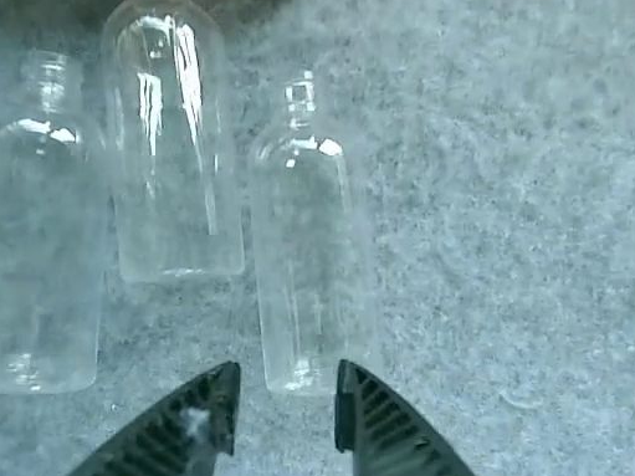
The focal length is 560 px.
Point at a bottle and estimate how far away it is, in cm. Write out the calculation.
Location: (173, 187)
Edge pixels: (108, 133), (228, 121)
Span in the image = sqrt((228 - 108)^2 + (133 - 121)^2) = 121 px
Physical span: about 4.5 cm
Distance from the camera = focal length * physical span / span in the image = 560 * 4.5 / 121 = 20.8 cm
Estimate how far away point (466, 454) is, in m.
0.23
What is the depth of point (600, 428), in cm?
23.6
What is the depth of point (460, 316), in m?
0.23
